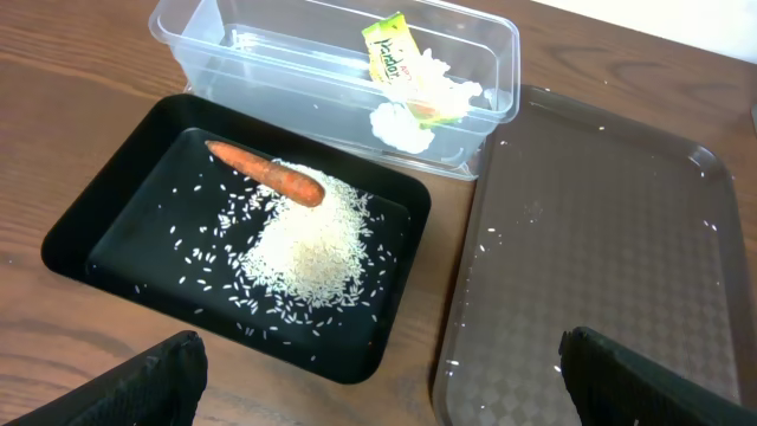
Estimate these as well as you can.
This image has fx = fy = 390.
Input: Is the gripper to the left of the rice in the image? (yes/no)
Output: No
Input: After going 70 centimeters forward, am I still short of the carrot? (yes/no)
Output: No
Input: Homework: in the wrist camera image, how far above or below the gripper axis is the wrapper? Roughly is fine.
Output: Up by 5 centimeters
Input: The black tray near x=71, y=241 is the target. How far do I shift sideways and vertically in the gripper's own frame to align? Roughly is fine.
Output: Left by 25 centimeters, then down by 8 centimeters
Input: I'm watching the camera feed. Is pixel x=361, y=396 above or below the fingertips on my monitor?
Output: Below
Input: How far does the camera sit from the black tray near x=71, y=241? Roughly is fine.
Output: Around 31 centimeters
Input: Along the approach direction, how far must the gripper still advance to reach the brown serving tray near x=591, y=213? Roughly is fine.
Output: Around 31 centimeters
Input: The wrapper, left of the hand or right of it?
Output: Right
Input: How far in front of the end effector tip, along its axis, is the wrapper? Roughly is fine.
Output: Around 36 centimeters
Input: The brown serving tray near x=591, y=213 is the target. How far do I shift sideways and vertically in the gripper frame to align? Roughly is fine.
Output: Right by 23 centimeters, then down by 11 centimeters
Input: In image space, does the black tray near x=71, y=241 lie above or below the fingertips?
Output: Above
